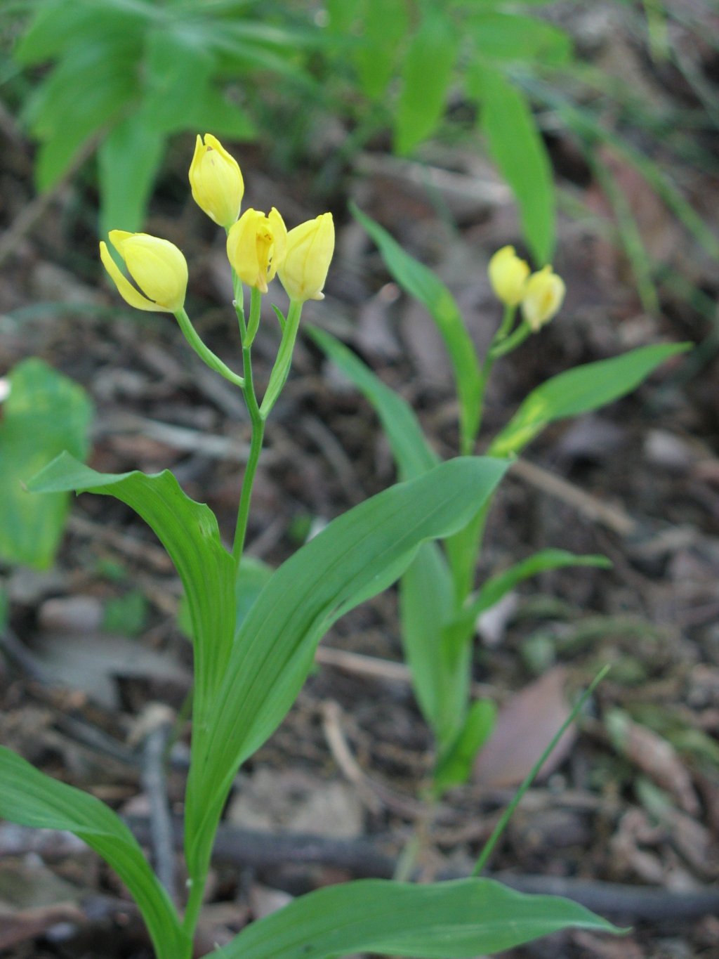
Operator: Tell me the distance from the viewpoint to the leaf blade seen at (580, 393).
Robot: 0.448 m
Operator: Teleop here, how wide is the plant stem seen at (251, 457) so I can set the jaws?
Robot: 0.003 m
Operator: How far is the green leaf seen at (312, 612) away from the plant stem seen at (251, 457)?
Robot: 0.045 m
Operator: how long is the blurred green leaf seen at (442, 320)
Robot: 0.088 m
